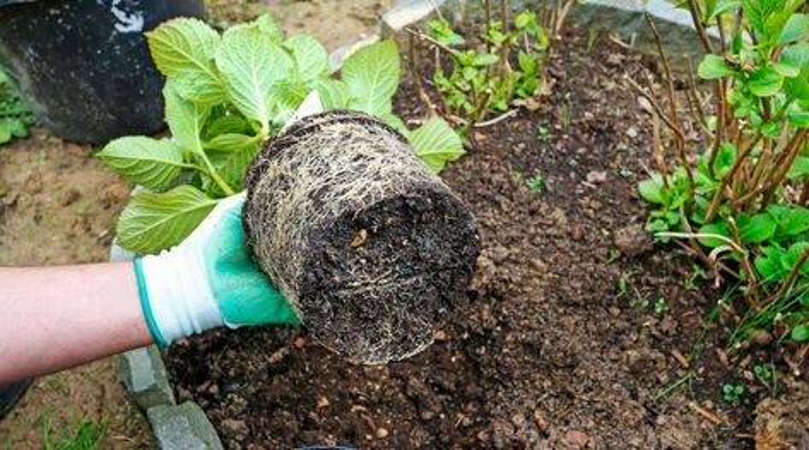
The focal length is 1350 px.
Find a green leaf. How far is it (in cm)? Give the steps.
Pixel: (252, 71)
Endpoints: (242, 26), (267, 134)
Span in the image = √((267 − 242)² + (134 − 26)²) = 111 px
Actual span ≈ 9.5 cm
Distance from the camera = focal length × actual span ÷ span in the image = 1350 × 9.5 ÷ 111 = 115.5 cm
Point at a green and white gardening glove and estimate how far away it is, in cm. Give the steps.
Pixel: (212, 274)
Endpoints: (161, 344), (322, 106)
Span in the image = √((322 − 161)² + (344 − 106)²) = 287 px
Actual span ≈ 22.9 cm
Distance from the camera = focal length × actual span ÷ span in the image = 1350 × 22.9 ÷ 287 = 107.7 cm
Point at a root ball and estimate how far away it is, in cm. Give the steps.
Pixel: (358, 235)
Endpoints: (288, 130), (431, 341)
Span in the image = √((431 − 288)² + (341 − 130)²) = 255 px
Actual span ≈ 18.9 cm
Distance from the camera = focal length × actual span ÷ span in the image = 1350 × 18.9 ÷ 255 = 100.1 cm
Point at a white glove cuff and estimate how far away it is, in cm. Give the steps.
Pixel: (180, 295)
Endpoints: (163, 252), (195, 332)
Span in the image = √((195 − 163)² + (332 − 252)²) = 86 px
Actual span ≈ 6.9 cm
Distance from the camera = focal length × actual span ÷ span in the image = 1350 × 6.9 ÷ 86 = 108.3 cm
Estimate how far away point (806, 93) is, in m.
0.984
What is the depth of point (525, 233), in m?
1.295
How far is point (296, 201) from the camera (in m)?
0.991
